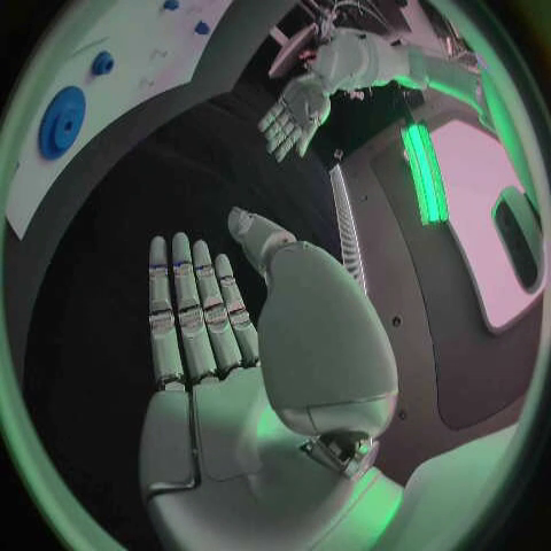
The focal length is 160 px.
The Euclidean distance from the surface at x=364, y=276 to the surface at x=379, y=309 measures 31.6 centimetres.
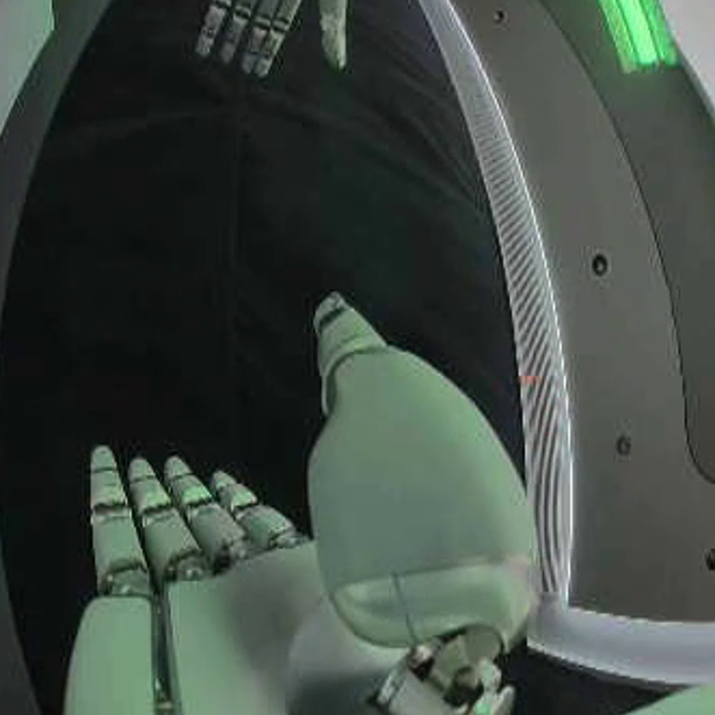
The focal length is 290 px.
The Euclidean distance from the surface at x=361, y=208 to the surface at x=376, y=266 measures 13.3 centimetres.
